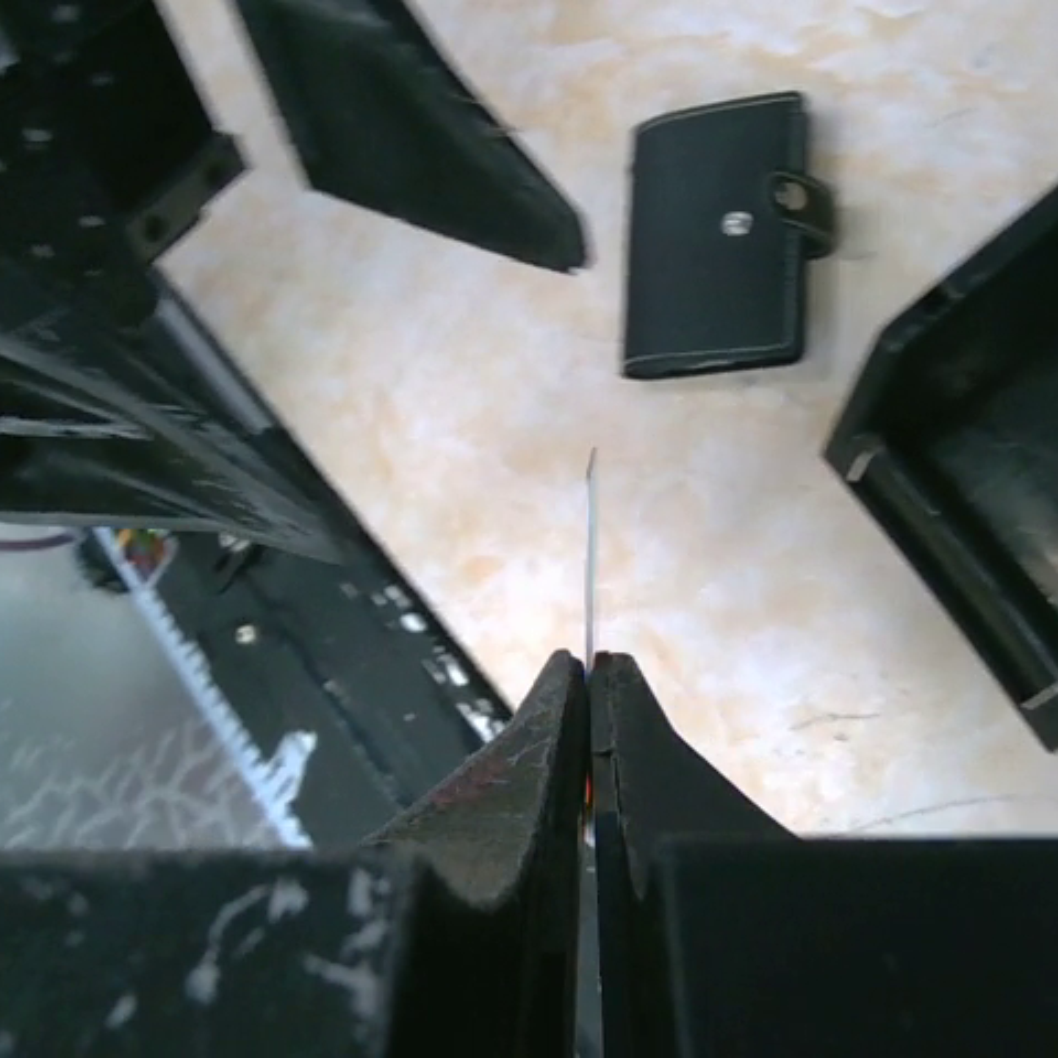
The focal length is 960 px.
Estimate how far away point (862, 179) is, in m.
0.359
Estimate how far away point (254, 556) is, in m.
0.484
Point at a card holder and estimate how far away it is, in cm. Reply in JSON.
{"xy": [728, 199], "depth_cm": 36.4}
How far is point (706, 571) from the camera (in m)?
0.373
